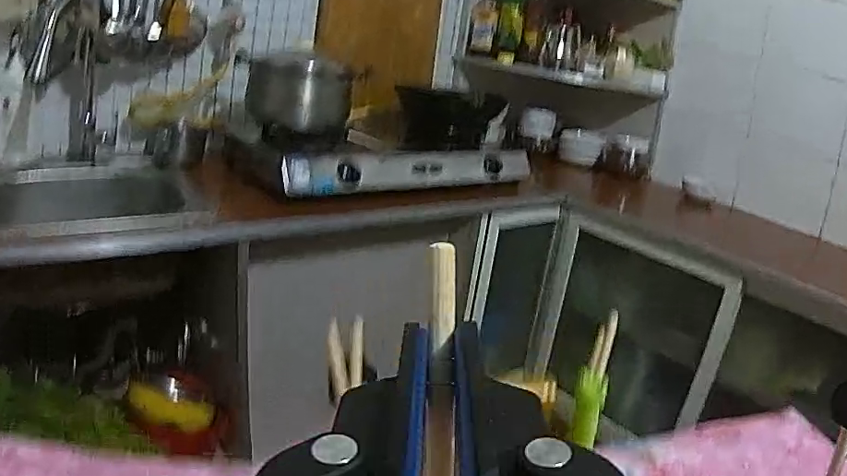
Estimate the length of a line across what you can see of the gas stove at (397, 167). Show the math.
Physical span ≈ 76.2 cm
Endpoints: (226, 157), (527, 176)
Apparent span = √((527 - 226)² + (176 - 157)²) = 302 px
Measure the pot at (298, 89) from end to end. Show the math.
Physical span ≈ 23.9 cm
Endpoints: (245, 92), (351, 92)
Apparent span = 351 - 245 = 106 px
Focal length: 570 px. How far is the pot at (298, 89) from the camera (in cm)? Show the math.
Distance from the camera = focal length · physical span / apparent span = 570 · 23.9 / 106 = 128.5 cm
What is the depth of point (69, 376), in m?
1.050
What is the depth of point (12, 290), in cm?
76.1
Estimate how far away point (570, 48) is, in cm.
175.7
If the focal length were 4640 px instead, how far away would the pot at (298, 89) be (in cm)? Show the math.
Distance from the camera = focal length · physical span / apparent span = 4640 · 23.9 / 106 = 1046.2 cm
